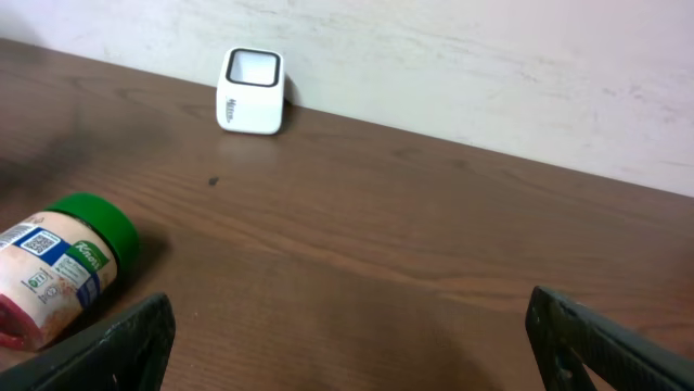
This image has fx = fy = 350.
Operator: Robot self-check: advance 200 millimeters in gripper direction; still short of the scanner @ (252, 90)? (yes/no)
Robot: yes
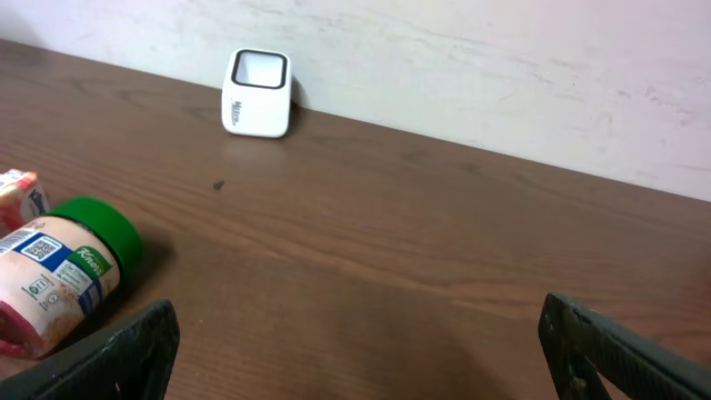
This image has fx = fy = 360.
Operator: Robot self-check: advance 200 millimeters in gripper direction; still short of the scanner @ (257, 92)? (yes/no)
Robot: yes
